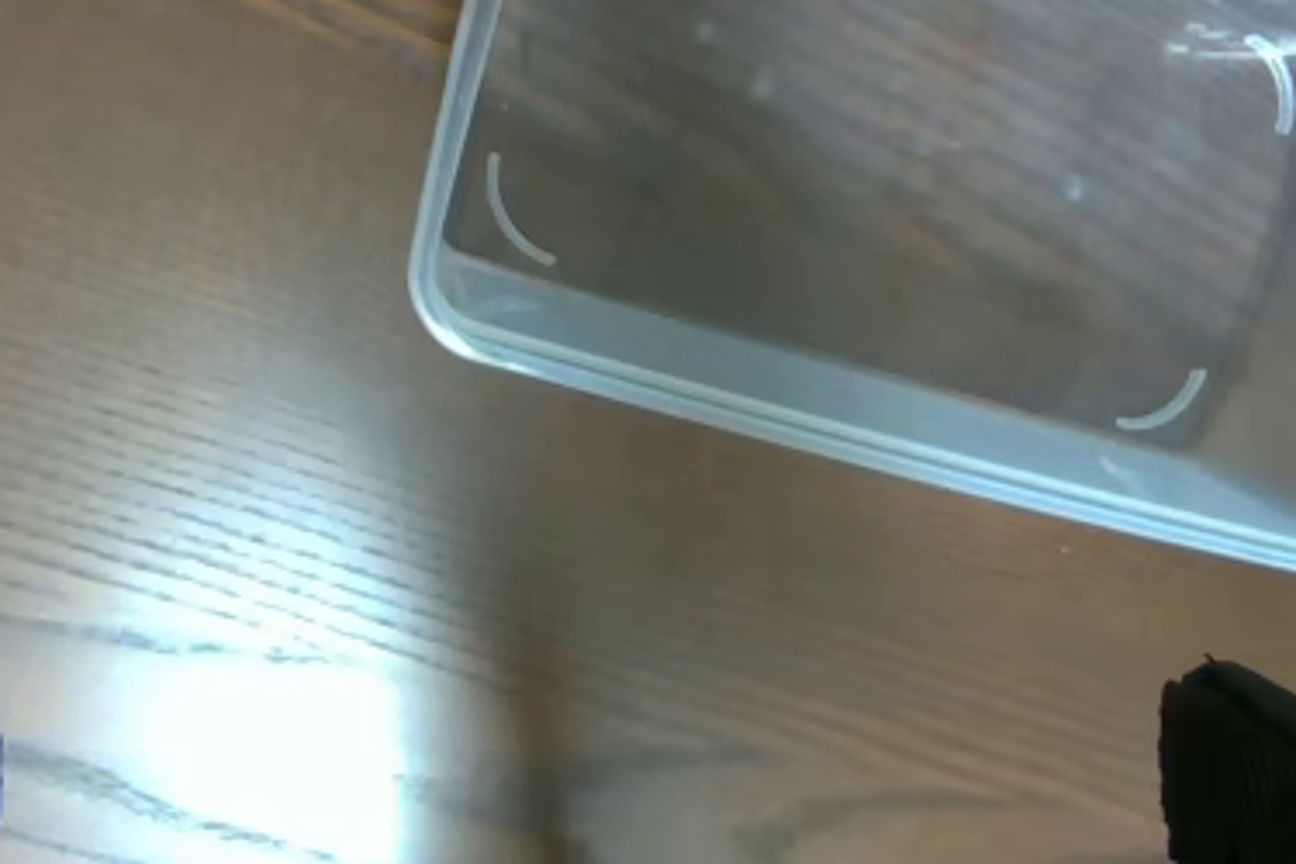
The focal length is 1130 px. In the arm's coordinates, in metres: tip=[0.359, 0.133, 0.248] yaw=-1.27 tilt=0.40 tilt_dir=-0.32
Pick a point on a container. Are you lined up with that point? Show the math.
Container: at (1038, 119)
Going straight down, the gripper lands at: (419, 323)
Offset right in the image ≈ 0.210 m
Offset up in the image ≈ 0.067 m
Image right, in the arm's axes = (cos(yaw), sin(yaw)) = (cos(-1.27), sin(-1.27)) = (0.296, -0.955)
Image up, in the arm's axes = (-sin(yaw), cos(yaw)) = (0.955, 0.296)
Move = offset right × image right + offset up × image up = 0.210 × (0.296, -0.955) + 0.067 × (0.955, 0.296) = (0.126, -0.181) m
New position = tip + move = (0.359, 0.133) + (0.126, -0.181) = (0.485, -0.048) m
Length of the move = √(0.126² + (-0.181)²) = 0.221 m
Lined up (within 0.02 m)? 0.221 ≥ 0.02, so no
